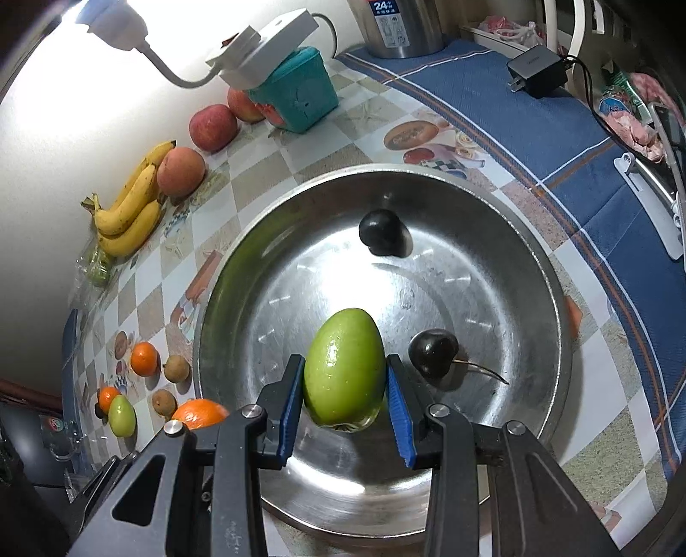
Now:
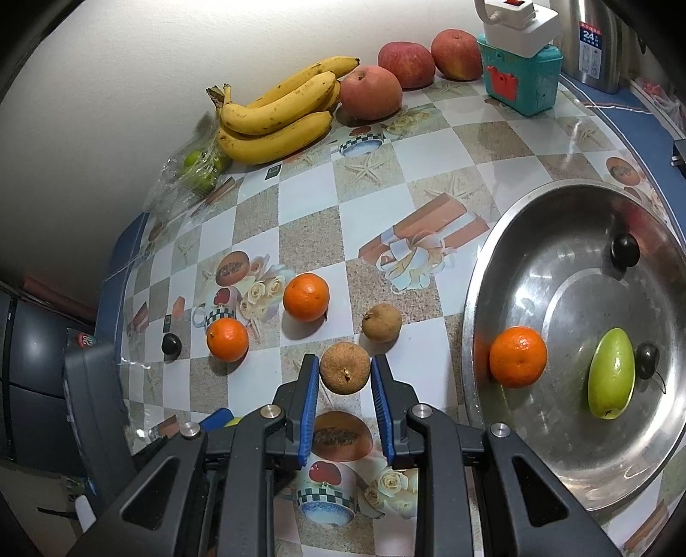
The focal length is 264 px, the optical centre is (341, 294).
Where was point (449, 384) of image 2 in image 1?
hidden
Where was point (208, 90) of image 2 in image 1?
[82, 203]
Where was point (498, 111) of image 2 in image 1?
[276, 142]
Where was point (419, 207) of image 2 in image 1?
[199, 269]
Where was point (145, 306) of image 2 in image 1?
[86, 385]
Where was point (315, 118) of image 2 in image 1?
[149, 208]
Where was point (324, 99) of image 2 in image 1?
[152, 189]
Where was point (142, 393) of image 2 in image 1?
[99, 454]
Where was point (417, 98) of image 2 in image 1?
[220, 158]
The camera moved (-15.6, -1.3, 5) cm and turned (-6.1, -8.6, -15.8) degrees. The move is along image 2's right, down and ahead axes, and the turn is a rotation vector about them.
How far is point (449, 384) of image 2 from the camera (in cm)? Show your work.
Same point in image 1: hidden, so can't triangulate
Estimated depth ≈ 15.6 cm
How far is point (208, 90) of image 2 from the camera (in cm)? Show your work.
Same point in image 1: (82, 203)
Lens distortion: too large to triangulate
Estimated depth ≈ 24.5 cm
